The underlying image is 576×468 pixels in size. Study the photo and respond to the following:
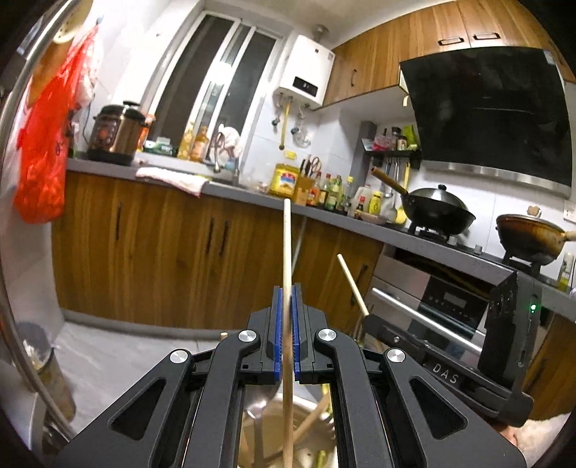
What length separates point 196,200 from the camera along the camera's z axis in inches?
32.75

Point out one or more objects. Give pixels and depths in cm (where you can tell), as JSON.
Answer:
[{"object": "cream utensil holder", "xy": [306, 443]}, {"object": "wooden chopstick", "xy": [286, 245]}, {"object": "grey counter", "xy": [252, 196], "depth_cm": 91.4}]

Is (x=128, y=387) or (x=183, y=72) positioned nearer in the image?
(x=128, y=387)

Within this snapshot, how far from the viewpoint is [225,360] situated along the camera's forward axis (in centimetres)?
6.3

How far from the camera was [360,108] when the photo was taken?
1.25 metres

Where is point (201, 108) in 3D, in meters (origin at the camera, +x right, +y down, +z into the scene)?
(-0.626, -0.927, 1.306)

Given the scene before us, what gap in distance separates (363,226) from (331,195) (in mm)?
689

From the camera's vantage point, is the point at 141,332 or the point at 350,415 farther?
the point at 141,332

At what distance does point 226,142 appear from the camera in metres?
1.12

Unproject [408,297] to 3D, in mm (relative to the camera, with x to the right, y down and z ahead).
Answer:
(345, 169, 556)

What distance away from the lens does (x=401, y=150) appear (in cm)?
109.6

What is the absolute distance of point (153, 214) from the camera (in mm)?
761

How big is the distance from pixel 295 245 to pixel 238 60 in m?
1.51

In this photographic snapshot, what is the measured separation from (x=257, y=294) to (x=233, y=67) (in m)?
1.64

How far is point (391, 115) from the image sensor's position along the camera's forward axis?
1148 millimetres

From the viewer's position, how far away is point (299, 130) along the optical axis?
4.933 ft

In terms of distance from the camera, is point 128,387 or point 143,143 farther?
point 143,143

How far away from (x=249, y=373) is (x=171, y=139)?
1.59 m
